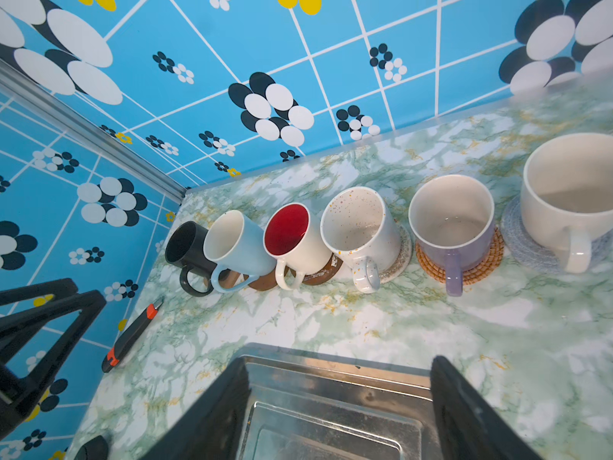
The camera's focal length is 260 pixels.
how much further back is point (106, 315) compared to point (223, 243)
[centimetres] A rough figure will do. Spell it out.
Twenty-six centimetres.
Work out how far the grey spiral at (523, 246) is from the camera's viewpoint. [centimetres] A rough figure will do. Spell it out.
Twenty-eight centimetres.
In terms of distance to the camera, which is greater: point (410, 102) or point (528, 257)?
Point (410, 102).
How distant is the grey spiral at (523, 246) from point (223, 243)? [centimetres] A rough figure will do. Spell it out.
Forty-four centimetres.
Camera-wise, point (71, 71) or point (444, 101), which is closer?
Point (444, 101).
Point (154, 208) closer than 50 centimetres to the lens?
No.
what is distance between point (410, 102) and point (154, 208)
[centimetres] A rough figure will do. Spell it out.
Seventy-seven centimetres.
